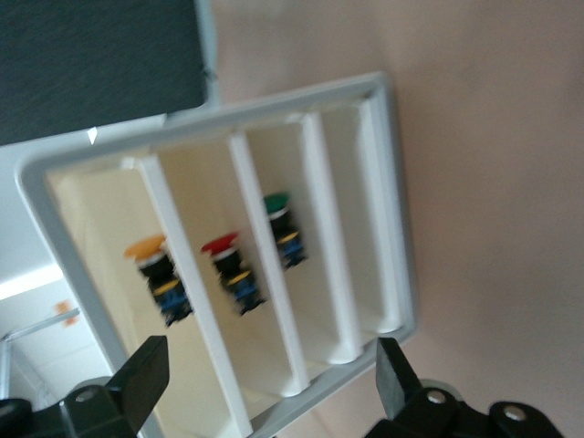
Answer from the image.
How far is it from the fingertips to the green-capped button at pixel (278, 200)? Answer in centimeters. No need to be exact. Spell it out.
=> twenty-three centimetres
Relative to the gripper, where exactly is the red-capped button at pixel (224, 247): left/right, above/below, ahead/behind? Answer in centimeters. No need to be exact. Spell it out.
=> left: six centimetres; up: two centimetres; forward: nineteen centimetres
